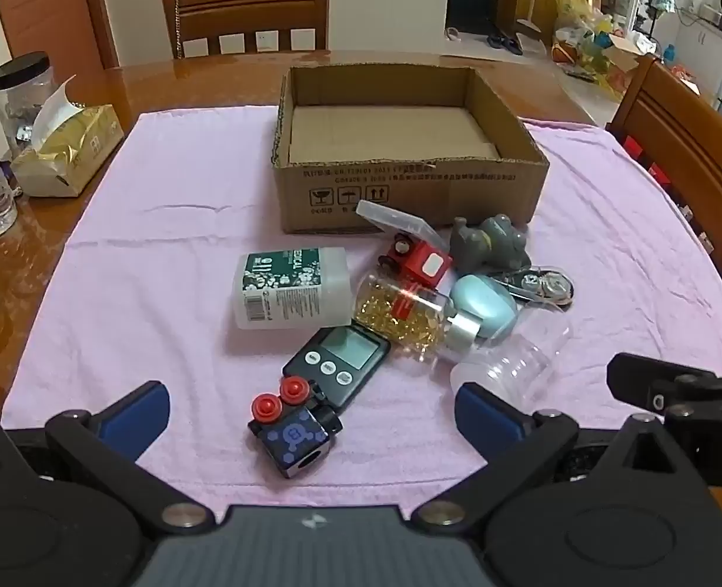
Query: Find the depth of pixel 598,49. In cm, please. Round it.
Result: 271 centimeters
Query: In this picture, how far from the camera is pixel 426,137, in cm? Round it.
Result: 50 centimeters
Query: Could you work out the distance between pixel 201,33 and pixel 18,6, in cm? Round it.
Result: 107 centimeters
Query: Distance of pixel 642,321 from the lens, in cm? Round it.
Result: 36 centimeters
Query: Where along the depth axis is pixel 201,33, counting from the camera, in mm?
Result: 833 millimeters
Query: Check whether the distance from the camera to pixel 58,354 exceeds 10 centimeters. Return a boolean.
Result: true
